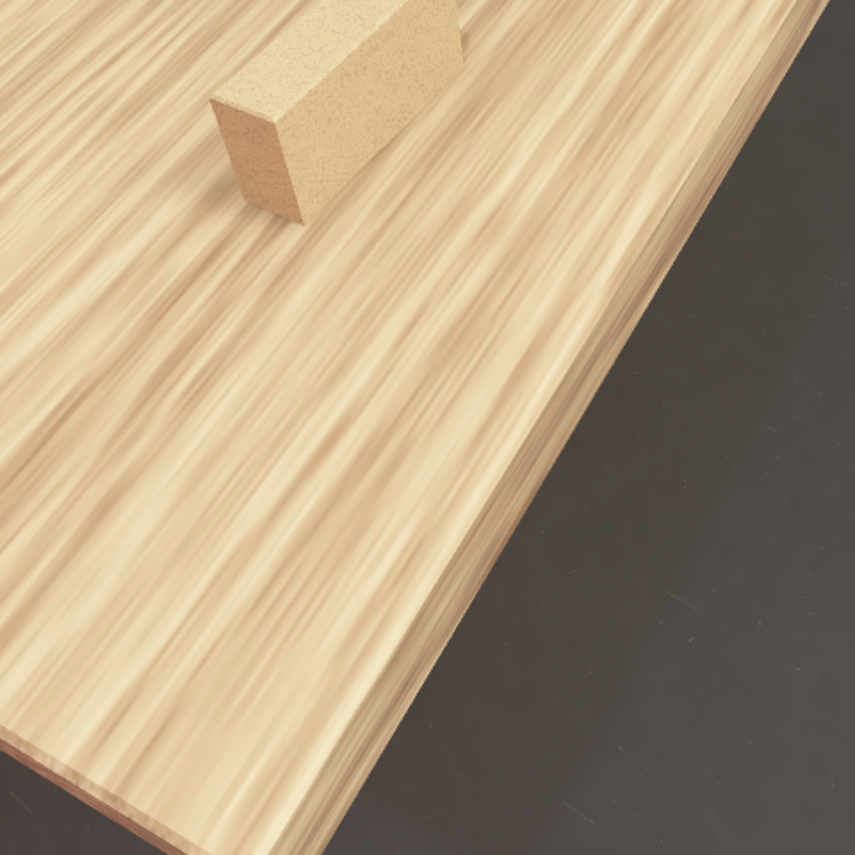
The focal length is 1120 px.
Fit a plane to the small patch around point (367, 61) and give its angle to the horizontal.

90°

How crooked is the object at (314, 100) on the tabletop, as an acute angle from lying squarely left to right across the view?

55°

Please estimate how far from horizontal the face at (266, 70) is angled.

0°

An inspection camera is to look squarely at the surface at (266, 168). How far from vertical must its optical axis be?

90°

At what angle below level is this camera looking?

53°

